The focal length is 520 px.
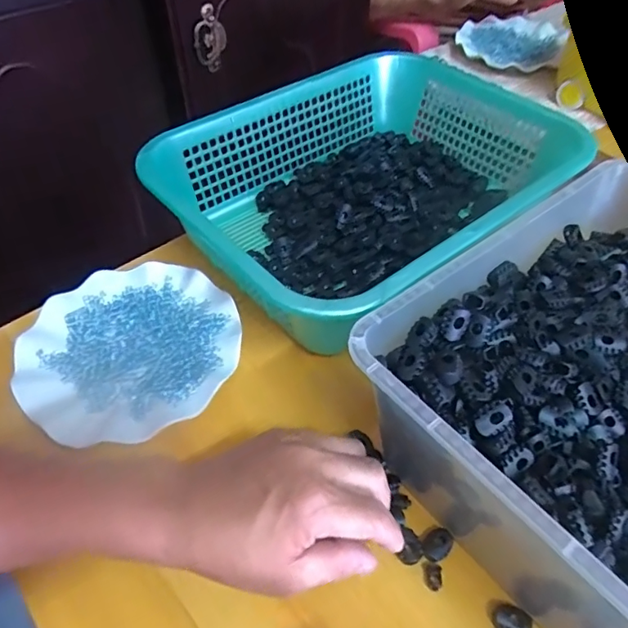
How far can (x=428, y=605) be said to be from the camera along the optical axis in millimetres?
333

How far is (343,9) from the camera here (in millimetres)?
846

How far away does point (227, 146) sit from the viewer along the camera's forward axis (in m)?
0.558

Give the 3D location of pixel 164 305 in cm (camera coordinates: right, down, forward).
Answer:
(-13.7, -0.8, 47.6)

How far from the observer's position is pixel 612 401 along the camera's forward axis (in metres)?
0.347

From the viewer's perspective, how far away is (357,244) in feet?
1.716

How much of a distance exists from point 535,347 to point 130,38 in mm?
664

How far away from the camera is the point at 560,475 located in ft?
0.974

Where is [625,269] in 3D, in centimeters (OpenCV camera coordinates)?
(22.9, -3.3, 38.3)

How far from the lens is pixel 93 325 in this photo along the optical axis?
1.522 ft

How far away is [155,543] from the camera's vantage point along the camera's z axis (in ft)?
0.916

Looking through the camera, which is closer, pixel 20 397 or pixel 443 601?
pixel 443 601

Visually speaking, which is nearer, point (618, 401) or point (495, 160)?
point (618, 401)

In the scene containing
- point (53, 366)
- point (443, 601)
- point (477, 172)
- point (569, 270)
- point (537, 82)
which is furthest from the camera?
point (537, 82)

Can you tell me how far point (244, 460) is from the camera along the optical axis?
307mm

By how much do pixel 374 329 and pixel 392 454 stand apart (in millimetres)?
125

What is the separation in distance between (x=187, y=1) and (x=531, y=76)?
20.51 inches

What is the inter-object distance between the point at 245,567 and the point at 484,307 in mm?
212

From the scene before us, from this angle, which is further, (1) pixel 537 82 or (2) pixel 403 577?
(1) pixel 537 82

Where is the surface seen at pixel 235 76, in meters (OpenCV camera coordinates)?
(-0.123, -0.370, 0.811)

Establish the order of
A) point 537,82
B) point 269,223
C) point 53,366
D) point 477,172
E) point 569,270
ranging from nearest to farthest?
point 569,270
point 53,366
point 269,223
point 477,172
point 537,82

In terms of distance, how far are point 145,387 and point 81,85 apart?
0.499m

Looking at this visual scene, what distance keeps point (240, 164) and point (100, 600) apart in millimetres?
431
